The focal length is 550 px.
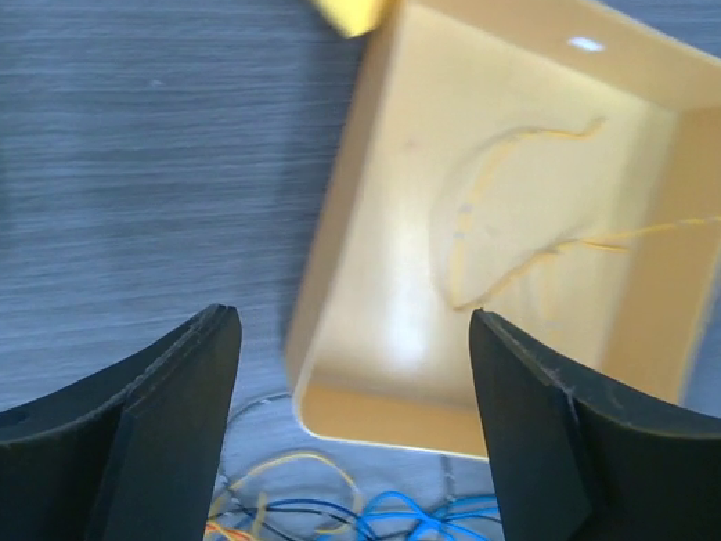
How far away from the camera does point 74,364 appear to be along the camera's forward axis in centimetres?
24.3

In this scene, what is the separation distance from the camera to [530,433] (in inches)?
3.81

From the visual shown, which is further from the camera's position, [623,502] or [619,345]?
[619,345]

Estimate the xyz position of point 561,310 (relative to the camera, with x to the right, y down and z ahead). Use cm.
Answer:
(11.1, 2.2, 30.0)

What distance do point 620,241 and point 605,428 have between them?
262 mm

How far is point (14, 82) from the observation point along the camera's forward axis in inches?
8.66

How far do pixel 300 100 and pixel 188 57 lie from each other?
0.170 feet

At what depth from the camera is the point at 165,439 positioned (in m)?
0.094

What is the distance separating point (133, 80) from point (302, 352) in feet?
0.448

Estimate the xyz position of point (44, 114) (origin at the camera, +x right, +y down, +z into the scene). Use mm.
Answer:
(-132, -65, 225)

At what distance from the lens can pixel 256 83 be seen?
0.798 feet

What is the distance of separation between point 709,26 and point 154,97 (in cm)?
29.8

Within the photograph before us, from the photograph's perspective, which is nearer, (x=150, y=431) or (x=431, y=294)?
(x=150, y=431)

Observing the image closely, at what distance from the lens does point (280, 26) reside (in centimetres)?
24.2

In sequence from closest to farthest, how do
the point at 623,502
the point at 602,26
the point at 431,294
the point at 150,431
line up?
1. the point at 623,502
2. the point at 150,431
3. the point at 602,26
4. the point at 431,294

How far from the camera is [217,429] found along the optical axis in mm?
127

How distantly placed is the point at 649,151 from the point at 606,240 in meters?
0.055

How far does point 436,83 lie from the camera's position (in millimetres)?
262

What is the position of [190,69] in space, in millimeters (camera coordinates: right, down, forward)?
(-75, -88, 236)

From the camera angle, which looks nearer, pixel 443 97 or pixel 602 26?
pixel 602 26

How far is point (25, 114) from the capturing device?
22.3cm

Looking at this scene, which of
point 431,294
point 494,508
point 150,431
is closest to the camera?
point 150,431

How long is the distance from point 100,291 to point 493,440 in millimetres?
190
